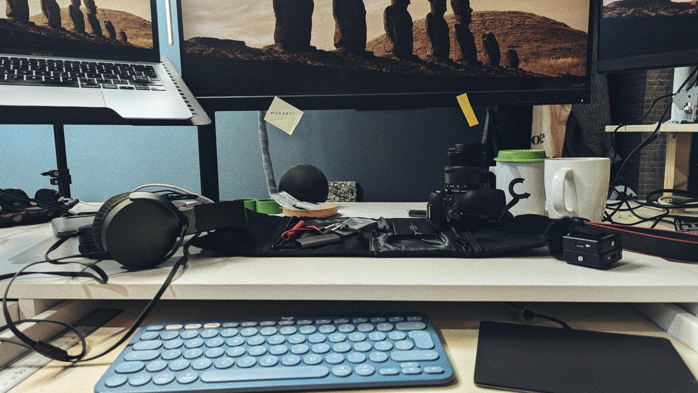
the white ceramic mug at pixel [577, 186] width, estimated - 10 cm.
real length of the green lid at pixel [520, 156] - 9 cm.
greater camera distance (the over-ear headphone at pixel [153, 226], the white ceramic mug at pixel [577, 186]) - The white ceramic mug.
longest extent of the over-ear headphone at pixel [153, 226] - 21 cm.
